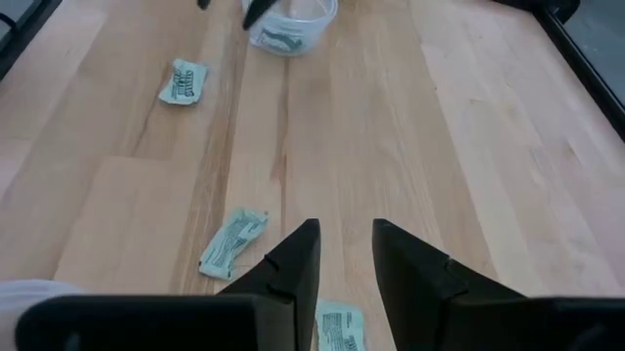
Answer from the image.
Input: Which gripper side, right or left, should face the pale green packet located at (244, 227) for a sideways push, as the camera sees it?
Output: left
Input: Would a gripper starting at the left edge of the image have less or more risk of hitting the pale green-and-white packet located at (181, 93) than one at the right edge?
Output: more
Input: Is the gripper's horizontal pixel coordinate larger or smaller than the pale green-and-white packet located at (181, 93)'s, when x is measured from the right edge of the camera image?
Output: smaller
